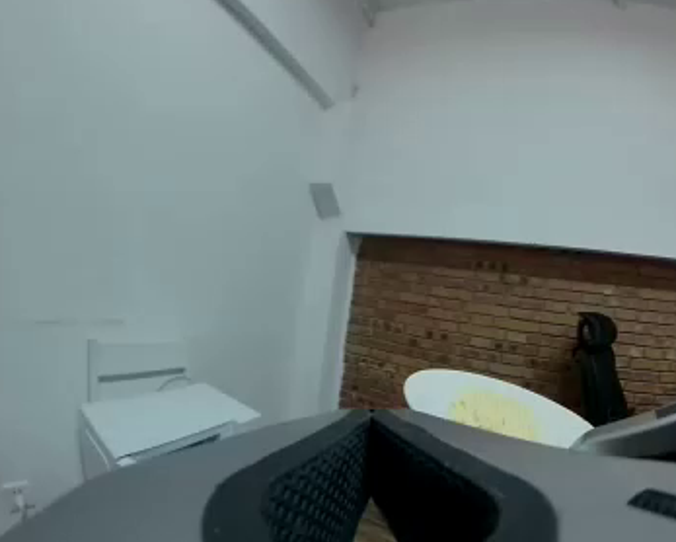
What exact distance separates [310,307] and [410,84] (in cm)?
139.7

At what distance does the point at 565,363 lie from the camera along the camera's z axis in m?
1.159

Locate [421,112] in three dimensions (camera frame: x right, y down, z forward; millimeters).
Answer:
(449, -877, 1452)

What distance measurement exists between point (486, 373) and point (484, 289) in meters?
0.433

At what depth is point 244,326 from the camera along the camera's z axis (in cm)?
124.5

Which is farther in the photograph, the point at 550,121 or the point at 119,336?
the point at 550,121

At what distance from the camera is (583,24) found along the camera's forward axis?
1.045 meters

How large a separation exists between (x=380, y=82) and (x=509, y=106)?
2.523 ft

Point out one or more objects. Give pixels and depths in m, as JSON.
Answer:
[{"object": "microwave", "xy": [162, 424], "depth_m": 0.677}, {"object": "plate", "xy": [489, 404], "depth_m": 0.192}]

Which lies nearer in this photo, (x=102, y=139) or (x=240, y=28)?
(x=102, y=139)

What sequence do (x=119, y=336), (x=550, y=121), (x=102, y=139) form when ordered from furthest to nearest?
(x=550, y=121) > (x=119, y=336) > (x=102, y=139)

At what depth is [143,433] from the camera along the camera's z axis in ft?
2.008

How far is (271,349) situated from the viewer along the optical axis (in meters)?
1.406

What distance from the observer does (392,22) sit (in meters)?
1.597

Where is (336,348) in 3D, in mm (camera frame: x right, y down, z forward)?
(-14, 441, 1656)

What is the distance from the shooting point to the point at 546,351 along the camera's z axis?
121.4 centimetres

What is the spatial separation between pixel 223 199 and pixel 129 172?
1.192 feet

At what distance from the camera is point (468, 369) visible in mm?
1389
